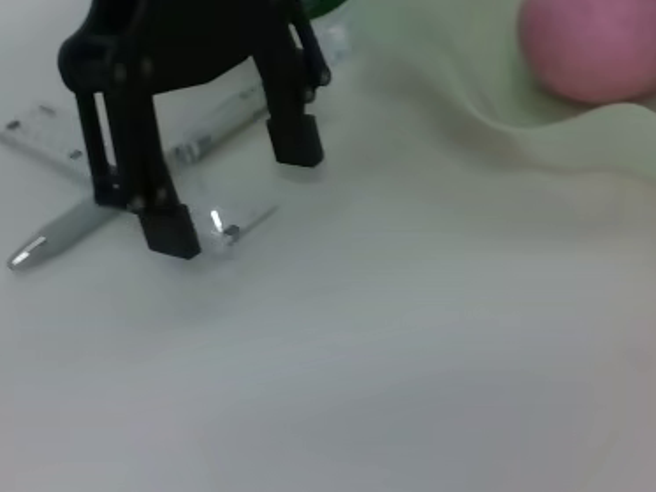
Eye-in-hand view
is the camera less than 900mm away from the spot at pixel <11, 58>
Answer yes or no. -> Yes
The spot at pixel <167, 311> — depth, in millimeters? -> 374mm
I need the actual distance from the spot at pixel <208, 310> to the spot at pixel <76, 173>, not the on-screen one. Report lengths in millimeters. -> 99mm
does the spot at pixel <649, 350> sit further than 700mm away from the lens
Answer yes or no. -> No
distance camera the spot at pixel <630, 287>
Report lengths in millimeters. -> 360mm
